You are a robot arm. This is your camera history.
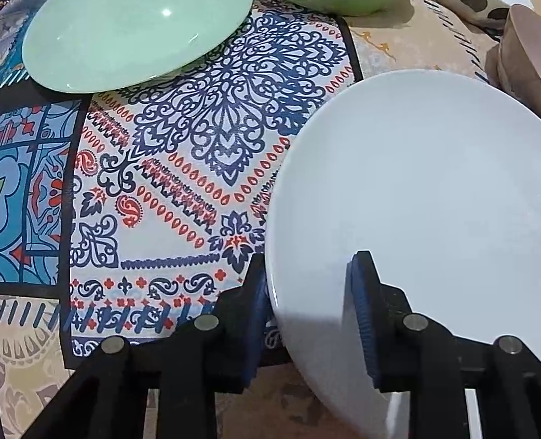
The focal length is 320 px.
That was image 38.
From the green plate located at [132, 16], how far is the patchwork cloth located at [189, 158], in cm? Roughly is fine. Around 14 cm.
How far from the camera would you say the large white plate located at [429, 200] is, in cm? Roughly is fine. Around 14 cm.
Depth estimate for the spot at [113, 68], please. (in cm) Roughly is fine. Around 17 cm.
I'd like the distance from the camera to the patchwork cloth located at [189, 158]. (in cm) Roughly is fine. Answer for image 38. Around 16 cm.
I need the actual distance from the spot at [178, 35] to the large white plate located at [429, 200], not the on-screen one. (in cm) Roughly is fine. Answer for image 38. Around 19 cm.
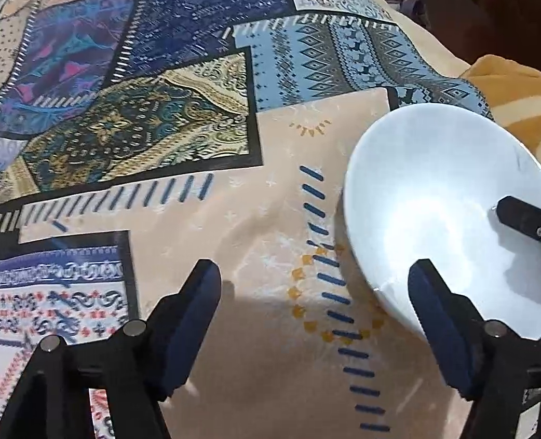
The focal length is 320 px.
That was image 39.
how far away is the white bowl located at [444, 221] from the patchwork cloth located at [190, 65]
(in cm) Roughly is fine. Around 26 cm.
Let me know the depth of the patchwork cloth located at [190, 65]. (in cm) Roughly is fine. Around 28 cm.
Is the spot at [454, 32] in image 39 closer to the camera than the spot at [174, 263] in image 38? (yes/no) No.
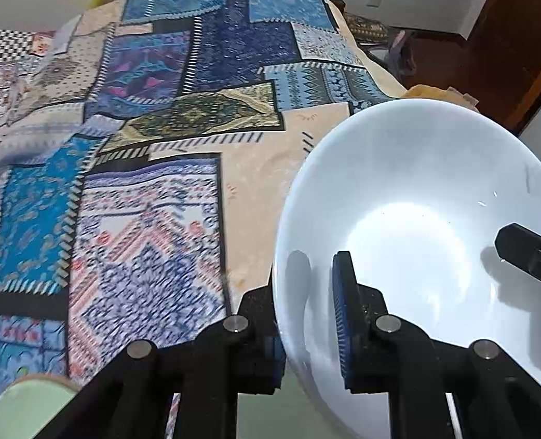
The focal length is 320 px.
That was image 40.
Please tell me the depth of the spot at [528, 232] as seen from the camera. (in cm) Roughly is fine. Around 11 cm.
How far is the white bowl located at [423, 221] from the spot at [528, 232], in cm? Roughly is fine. Around 5 cm.
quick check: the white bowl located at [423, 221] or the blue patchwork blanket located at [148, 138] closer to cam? The white bowl.
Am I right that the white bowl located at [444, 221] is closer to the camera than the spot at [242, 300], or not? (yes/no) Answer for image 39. No.
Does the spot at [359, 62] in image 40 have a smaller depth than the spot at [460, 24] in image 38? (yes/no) No.
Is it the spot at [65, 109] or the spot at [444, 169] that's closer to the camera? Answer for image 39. The spot at [444, 169].
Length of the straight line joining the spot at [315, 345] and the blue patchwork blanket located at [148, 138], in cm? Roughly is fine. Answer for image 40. Around 35 cm.
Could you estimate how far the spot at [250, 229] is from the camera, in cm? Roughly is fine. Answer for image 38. Around 15 cm.
